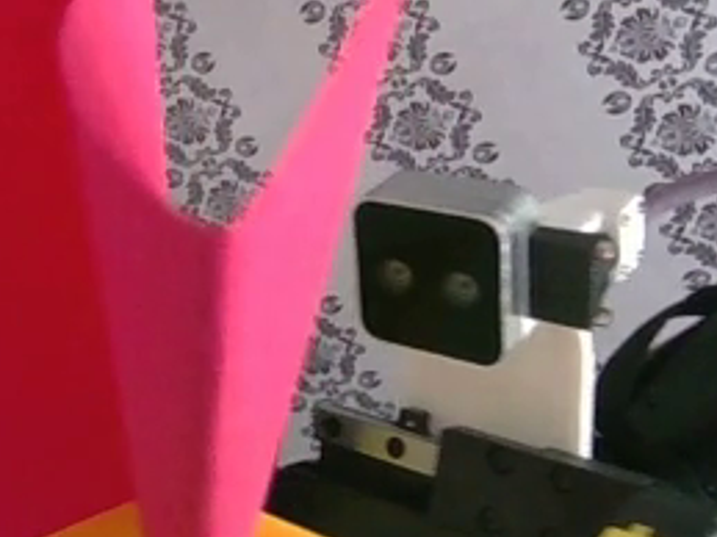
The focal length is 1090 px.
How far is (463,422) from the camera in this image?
282mm

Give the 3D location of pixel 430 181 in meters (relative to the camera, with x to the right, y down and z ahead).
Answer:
(0.017, -0.022, 0.271)

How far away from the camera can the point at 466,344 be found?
0.261m

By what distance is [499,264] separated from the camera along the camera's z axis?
24.9 cm

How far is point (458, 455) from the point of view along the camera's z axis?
27.0cm

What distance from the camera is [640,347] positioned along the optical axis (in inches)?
12.83

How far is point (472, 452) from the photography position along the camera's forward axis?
268 mm

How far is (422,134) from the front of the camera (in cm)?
65.7

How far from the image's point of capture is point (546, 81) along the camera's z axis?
64.0 cm

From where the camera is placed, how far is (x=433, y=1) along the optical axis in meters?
0.624
